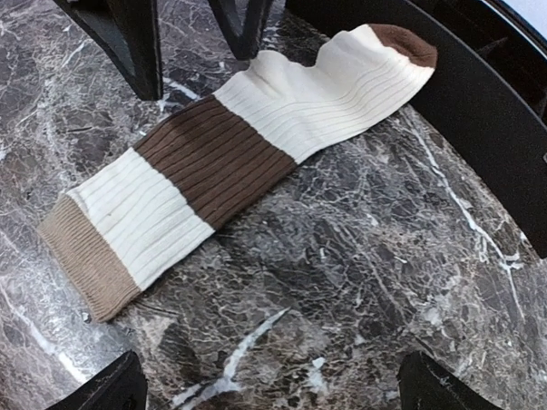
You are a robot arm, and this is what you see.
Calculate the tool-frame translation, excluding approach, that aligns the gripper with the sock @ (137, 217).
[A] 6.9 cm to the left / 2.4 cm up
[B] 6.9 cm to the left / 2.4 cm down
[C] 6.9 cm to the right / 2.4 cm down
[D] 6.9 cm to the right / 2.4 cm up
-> A
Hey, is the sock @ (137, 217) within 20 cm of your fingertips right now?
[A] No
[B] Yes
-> B
